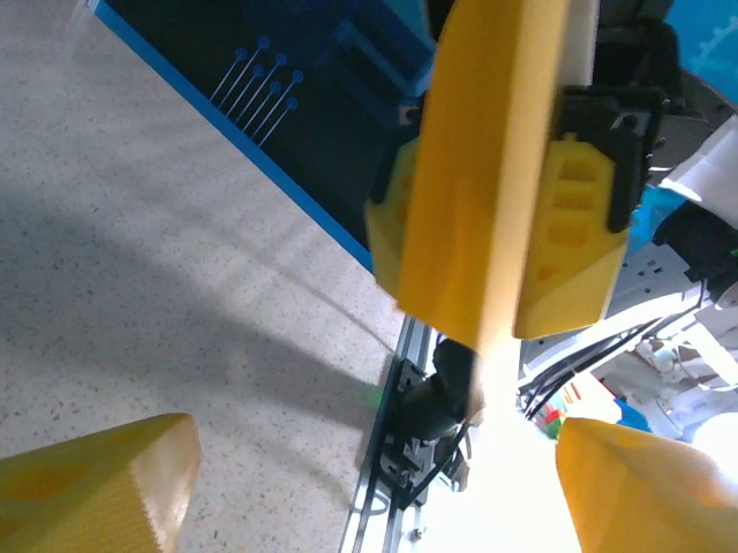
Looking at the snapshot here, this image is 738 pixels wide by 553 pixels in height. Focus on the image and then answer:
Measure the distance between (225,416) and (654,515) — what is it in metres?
0.360

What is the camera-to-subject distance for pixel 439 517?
473mm

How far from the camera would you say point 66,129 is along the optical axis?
0.464 metres

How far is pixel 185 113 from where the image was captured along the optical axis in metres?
0.657

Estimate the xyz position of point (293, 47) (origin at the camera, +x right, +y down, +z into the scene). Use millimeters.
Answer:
(-120, -363, 710)

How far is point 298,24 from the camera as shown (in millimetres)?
695

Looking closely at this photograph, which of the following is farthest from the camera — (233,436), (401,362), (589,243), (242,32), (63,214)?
(242,32)

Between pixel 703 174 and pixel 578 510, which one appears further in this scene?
pixel 703 174

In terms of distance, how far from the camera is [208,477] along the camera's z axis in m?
0.331

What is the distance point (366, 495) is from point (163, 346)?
0.231 metres

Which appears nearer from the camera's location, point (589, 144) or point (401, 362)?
point (589, 144)

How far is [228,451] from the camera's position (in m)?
0.356

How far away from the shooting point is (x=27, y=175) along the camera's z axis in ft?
1.287

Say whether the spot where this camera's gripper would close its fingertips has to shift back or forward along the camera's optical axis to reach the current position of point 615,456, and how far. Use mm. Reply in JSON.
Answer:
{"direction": "back", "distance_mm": 21}

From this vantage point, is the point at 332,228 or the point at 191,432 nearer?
the point at 191,432

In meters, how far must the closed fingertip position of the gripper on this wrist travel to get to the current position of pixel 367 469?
0.388

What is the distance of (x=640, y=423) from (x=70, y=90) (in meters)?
1.176

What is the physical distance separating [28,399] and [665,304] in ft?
1.634

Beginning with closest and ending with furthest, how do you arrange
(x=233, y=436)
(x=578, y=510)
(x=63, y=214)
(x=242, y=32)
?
(x=578, y=510) → (x=233, y=436) → (x=63, y=214) → (x=242, y=32)

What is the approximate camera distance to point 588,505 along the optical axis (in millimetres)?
81

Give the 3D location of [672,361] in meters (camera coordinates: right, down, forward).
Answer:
(0.839, 0.235, 1.226)

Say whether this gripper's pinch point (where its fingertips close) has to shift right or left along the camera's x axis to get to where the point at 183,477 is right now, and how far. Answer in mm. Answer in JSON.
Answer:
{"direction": "left", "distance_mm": 38}

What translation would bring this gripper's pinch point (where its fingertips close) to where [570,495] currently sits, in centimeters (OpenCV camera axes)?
(3.9, 1.0, -0.4)

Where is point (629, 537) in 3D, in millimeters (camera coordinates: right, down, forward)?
(40, 40, 69)

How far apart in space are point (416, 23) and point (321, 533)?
66.3 centimetres

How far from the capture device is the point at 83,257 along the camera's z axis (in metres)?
0.377

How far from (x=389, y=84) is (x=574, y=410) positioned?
0.671 metres
